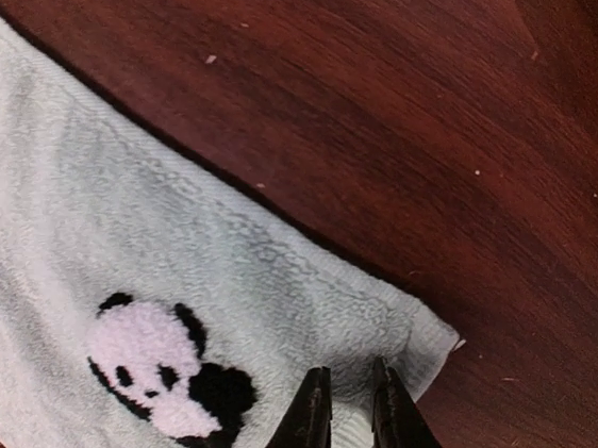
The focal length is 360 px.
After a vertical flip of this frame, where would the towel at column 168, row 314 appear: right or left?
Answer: Left.
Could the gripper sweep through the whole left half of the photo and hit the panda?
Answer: Yes.
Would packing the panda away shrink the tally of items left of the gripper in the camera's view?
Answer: Yes.
